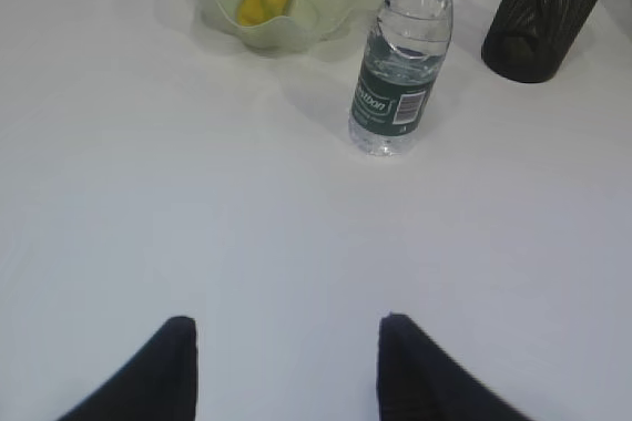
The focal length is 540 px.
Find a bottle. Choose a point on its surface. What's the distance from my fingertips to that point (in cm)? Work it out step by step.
Where the fingertips would meet: at (288, 355), depth ~ 12.0 cm
Bottle: at (411, 30), depth ~ 38.4 cm
Forward = object depth - fingertip depth = 38.4 - 12.0 = 26.4 cm
Right of the fingertips ~ 9.1 cm
Down from the fingertips ~ -15.9 cm
Straight-line distance = sqrt(forward**2 + right**2 + down**2) = sqrt(26.4**2 + 9.1**2 + (-15.9)**2) = 32.1 cm
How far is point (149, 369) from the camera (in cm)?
9.3
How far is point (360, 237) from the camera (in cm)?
41.8
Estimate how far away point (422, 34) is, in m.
0.385
